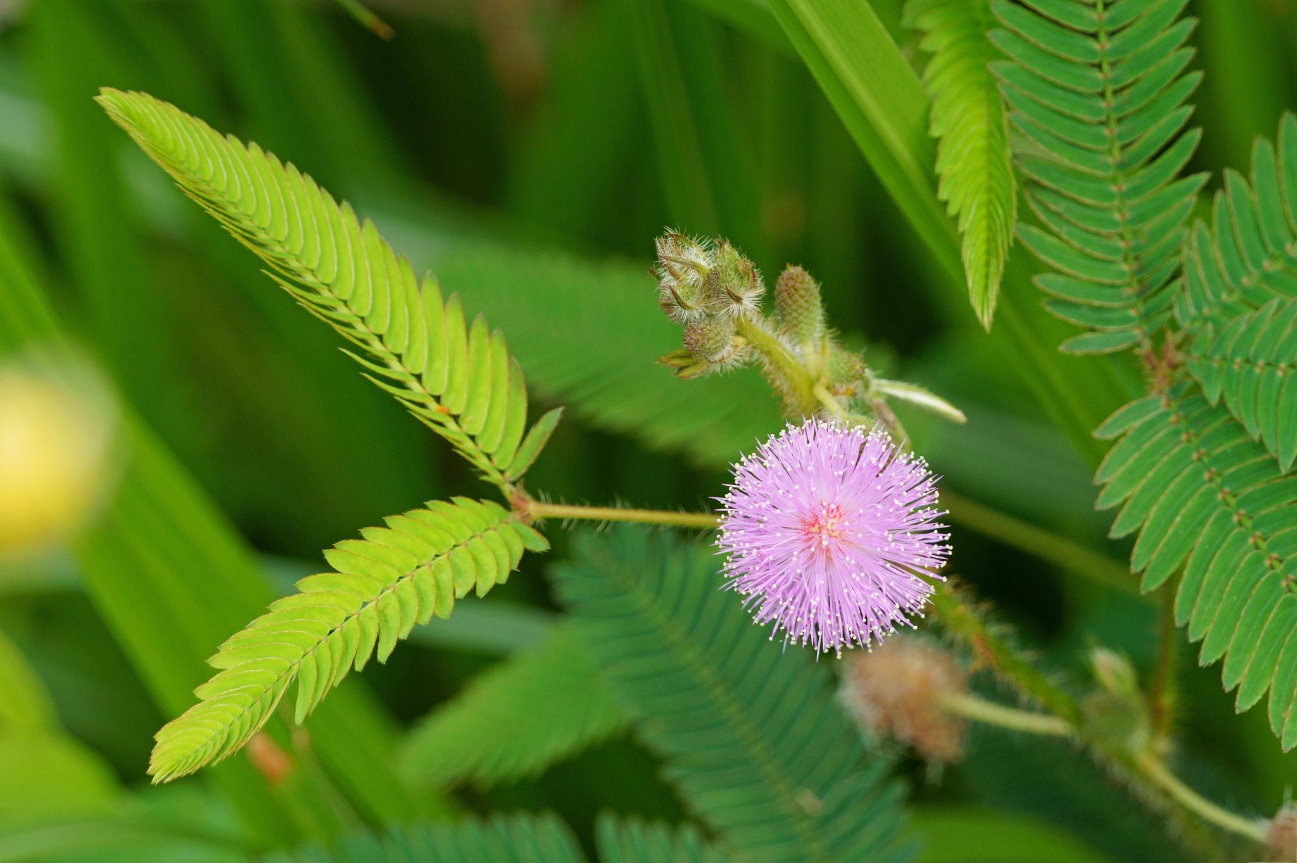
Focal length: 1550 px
Q1. Give me the range from the camera to the light green fern-like leaf at (346, 284).
A1. 119 mm

Q2. Give an estimate of the distance between the hairy flower bud cluster at (774, 337) and the light green fern-like leaf at (346, 284).
A2. 33 mm

Q3. Distance from camera: which is greater, the blurred green leaf at (514, 718) or the hairy flower bud cluster at (774, 337)?
A3. the blurred green leaf

Q4. What does the pink puffball flower measure across?
A4. 17 mm

Q5. From the camera, how far is the hairy plant stem at (1137, 762)?
A5. 140 mm

Q6. In the real world, how wide is the blurred green leaf at (514, 718)?
A6. 13 mm

